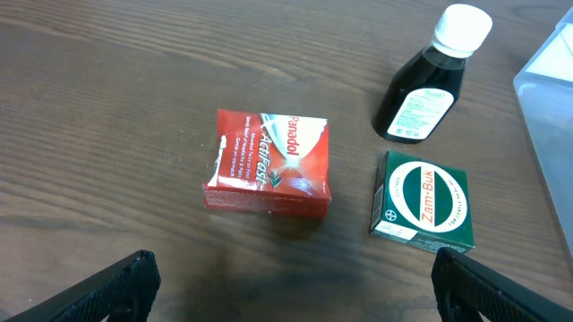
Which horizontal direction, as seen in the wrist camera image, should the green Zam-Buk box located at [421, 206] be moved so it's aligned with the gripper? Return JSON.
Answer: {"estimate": "left"}
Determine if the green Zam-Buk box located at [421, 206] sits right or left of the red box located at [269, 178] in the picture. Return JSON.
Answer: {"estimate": "right"}
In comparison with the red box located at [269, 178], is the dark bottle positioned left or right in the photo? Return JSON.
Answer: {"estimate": "right"}
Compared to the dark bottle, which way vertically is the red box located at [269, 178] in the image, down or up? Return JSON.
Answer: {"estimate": "down"}
